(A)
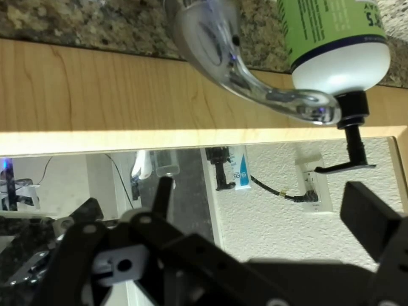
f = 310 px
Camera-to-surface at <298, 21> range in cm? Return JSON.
{"estimate_cm": 22.5}
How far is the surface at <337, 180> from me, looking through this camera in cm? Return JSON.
{"estimate_cm": 63.1}
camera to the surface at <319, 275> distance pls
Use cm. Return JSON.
{"estimate_cm": 9.0}
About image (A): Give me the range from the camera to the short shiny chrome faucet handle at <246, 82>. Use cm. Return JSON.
{"estimate_cm": 17.0}
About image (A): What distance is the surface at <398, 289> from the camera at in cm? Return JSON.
{"estimate_cm": 7.4}
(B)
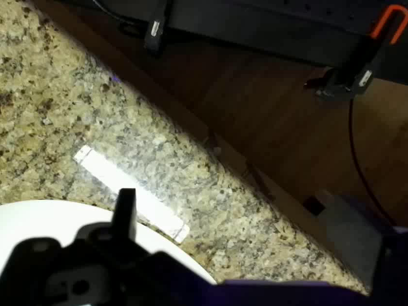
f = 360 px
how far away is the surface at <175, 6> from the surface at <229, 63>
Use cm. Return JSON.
{"estimate_cm": 78.5}
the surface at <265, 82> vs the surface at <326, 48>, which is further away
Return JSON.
{"estimate": "surface at <265, 82>"}
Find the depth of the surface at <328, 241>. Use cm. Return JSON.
{"estimate_cm": 42.3}
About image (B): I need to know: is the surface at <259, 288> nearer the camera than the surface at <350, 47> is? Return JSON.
{"estimate": true}
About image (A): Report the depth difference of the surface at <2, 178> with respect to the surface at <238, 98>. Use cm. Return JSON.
{"estimate_cm": 64.4}
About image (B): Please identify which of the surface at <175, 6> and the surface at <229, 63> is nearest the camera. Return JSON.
{"estimate": "surface at <175, 6>"}
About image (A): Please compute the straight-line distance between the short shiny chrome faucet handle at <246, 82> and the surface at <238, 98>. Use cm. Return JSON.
{"estimate_cm": 9.9}
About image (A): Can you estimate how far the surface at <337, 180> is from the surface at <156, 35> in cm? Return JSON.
{"estimate_cm": 52.2}
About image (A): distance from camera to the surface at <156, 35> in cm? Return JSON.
{"estimate_cm": 23.5}
